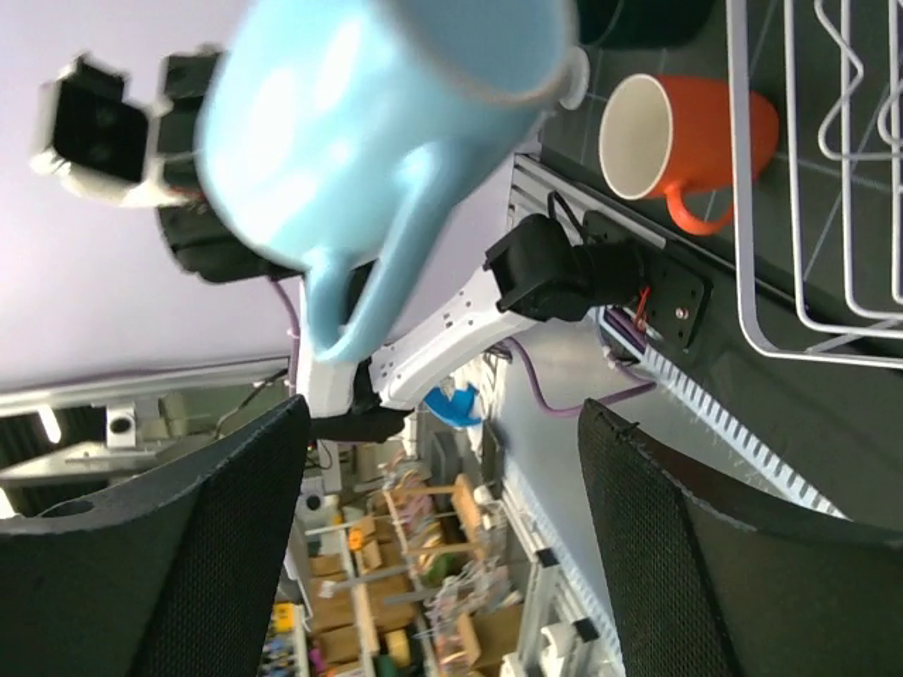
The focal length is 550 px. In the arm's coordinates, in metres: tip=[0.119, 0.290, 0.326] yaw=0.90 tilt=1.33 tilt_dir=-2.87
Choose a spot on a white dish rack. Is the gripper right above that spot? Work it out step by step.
White dish rack: pixel (879, 323)
Where the gripper would land: right of the image
Error right in the image: about -0.100 m
Error up in the image: about -0.019 m
Image right, in the arm's axes = (cos(yaw), sin(yaw)) = (cos(0.90), sin(0.90)) = (0.622, 0.783)
Image up, in the arm's axes = (-sin(yaw), cos(yaw)) = (-0.783, 0.622)
Move = error right * image right + error up * image up = -0.100 * (0.622, 0.783) + (-0.019) * (-0.783, 0.622) = (-0.047, -0.090) m
New position = tip + move = (0.119, 0.290) + (-0.047, -0.090) = (0.072, 0.200) m
Length of the move = sqrt((-0.047)^2 + (-0.090)^2) = 0.102 m
Lined up (within 0.02 m)? 0.102 >= 0.02, so no
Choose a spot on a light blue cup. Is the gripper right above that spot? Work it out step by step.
Light blue cup: pixel (359, 116)
Where the gripper would land: right of the image
Error right in the image: about 0.004 m
Error up in the image: about 0.072 m
Image right, in the arm's axes = (cos(yaw), sin(yaw)) = (cos(0.90), sin(0.90)) = (0.622, 0.783)
Image up, in the arm's axes = (-sin(yaw), cos(yaw)) = (-0.783, 0.622)
Move = error right * image right + error up * image up = 0.004 * (0.622, 0.783) + 0.072 * (-0.783, 0.622) = (-0.054, 0.048) m
New position = tip + move = (0.119, 0.290) + (-0.054, 0.048) = (0.065, 0.338) m
Length of the move = sqrt((-0.054)^2 + 0.048^2) = 0.072 m
Lined up (within 0.02 m)? 0.072 >= 0.02, so no
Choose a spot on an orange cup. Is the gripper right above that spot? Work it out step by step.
Orange cup: pixel (692, 151)
Where the gripper would land: right of the image
Error right in the image: about -0.179 m
Error up in the image: about 0.083 m
Image right, in the arm's axes = (cos(yaw), sin(yaw)) = (cos(0.90), sin(0.90)) = (0.622, 0.783)
Image up, in the arm's axes = (-sin(yaw), cos(yaw)) = (-0.783, 0.622)
Move = error right * image right + error up * image up = -0.179 * (0.622, 0.783) + 0.083 * (-0.783, 0.622) = (-0.176, -0.089) m
New position = tip + move = (0.119, 0.290) + (-0.176, -0.089) = (-0.057, 0.201) m
Length of the move = sqrt((-0.176)^2 + (-0.089)^2) = 0.197 m
Lined up (within 0.02 m)? 0.197 >= 0.02, so no
